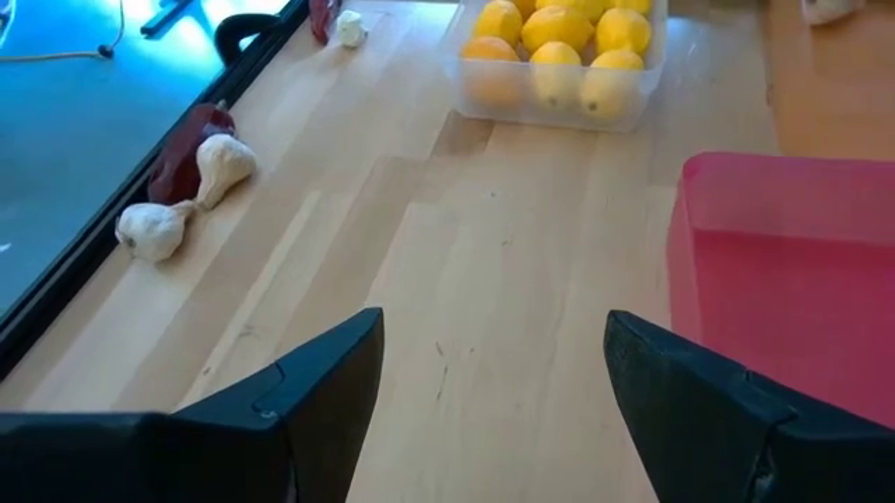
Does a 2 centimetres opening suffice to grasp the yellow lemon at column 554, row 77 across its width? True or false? false
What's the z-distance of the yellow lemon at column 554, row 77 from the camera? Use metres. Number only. 0.370
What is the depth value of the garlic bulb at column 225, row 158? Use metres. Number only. 0.388
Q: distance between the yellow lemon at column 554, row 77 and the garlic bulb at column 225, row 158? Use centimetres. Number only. 28.6
